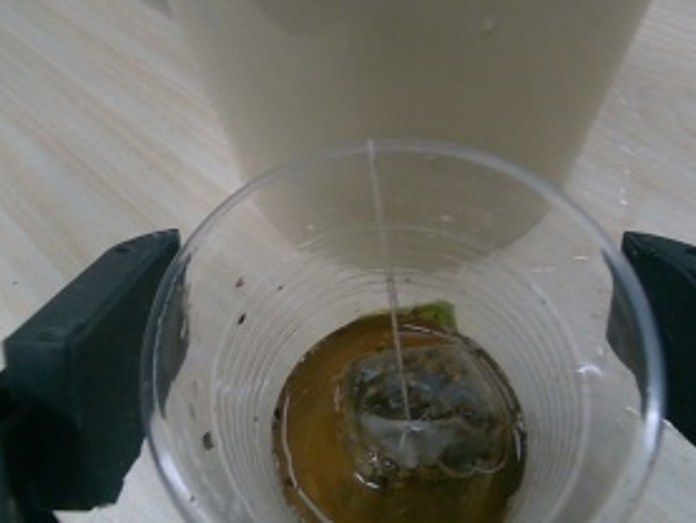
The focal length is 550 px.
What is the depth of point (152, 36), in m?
0.284
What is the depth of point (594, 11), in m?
0.120
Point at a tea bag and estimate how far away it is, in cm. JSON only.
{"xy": [448, 441], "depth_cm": 11.6}
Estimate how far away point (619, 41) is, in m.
0.140
